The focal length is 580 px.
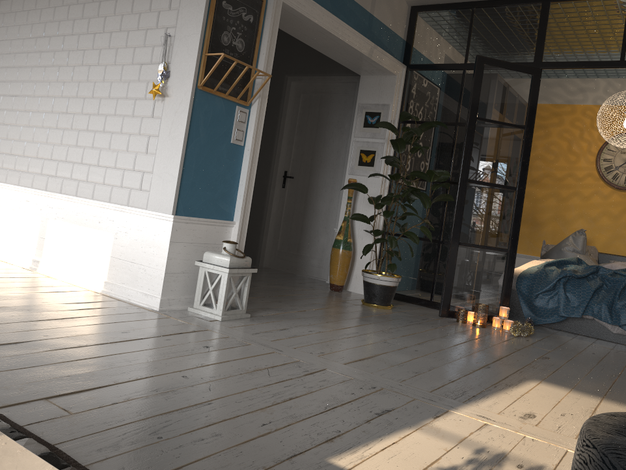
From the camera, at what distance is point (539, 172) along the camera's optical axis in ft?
25.0

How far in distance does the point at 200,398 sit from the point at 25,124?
10.9 ft

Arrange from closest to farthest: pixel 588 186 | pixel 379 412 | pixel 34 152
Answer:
1. pixel 379 412
2. pixel 34 152
3. pixel 588 186

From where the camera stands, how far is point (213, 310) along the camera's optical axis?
143 inches

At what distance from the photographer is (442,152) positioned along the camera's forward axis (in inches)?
219

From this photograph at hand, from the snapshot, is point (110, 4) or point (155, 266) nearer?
point (155, 266)

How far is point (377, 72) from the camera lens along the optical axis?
5704 millimetres

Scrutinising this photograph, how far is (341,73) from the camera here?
6.35 m

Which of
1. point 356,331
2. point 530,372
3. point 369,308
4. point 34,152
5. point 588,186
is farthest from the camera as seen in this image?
point 588,186

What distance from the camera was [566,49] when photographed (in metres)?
4.97

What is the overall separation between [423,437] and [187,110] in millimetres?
2356

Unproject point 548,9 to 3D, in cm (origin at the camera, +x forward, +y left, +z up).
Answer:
(505, -212, 203)

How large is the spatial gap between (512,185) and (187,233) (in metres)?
2.96

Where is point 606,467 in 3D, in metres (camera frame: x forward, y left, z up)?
(1.27, -0.63, -0.49)

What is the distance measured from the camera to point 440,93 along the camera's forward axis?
5.60m

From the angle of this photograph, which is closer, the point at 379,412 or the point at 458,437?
the point at 458,437

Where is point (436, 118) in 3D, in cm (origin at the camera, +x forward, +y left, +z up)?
(561, -122, 115)

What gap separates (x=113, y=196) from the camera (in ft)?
12.7

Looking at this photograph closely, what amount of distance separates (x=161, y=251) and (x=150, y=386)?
1.50 metres

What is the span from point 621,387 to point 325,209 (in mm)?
3701

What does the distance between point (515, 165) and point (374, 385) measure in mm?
3118

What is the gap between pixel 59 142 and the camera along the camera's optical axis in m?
4.26

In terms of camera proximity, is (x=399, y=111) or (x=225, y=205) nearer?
(x=225, y=205)
